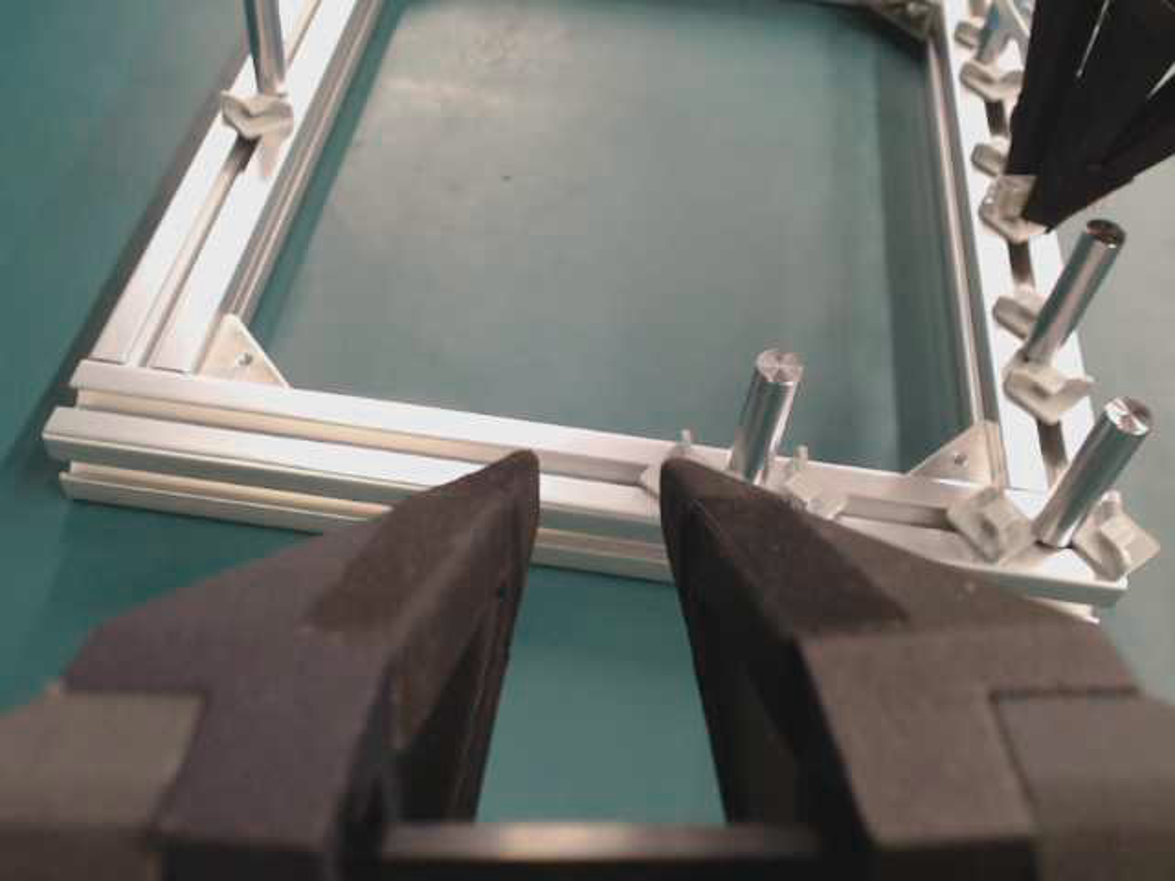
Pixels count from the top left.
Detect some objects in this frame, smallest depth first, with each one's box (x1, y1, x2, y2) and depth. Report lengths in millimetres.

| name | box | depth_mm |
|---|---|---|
| silver metal rod | [1034, 396, 1153, 547] | 288 |
| silver metal rod | [727, 349, 804, 483] | 299 |
| white plastic clip | [1072, 492, 1160, 580] | 324 |
| white plastic clip | [947, 486, 1035, 563] | 326 |
| silver metal rod | [1023, 220, 1125, 363] | 331 |
| white plastic clip | [767, 446, 848, 519] | 334 |
| silver aluminum frame | [44, 0, 1125, 606] | 337 |
| white plastic clip | [1004, 356, 1094, 426] | 359 |
| white plastic clip | [993, 284, 1045, 340] | 380 |
| white plastic clip | [220, 92, 294, 139] | 413 |
| white plastic clip | [979, 174, 1045, 244] | 414 |
| silver metal rod | [244, 0, 286, 95] | 425 |
| white plastic clip | [971, 136, 1010, 178] | 430 |
| white plastic clip | [960, 59, 1023, 103] | 462 |
| silver metal rod | [975, 2, 1010, 64] | 465 |
| white plastic clip | [955, 18, 984, 50] | 483 |

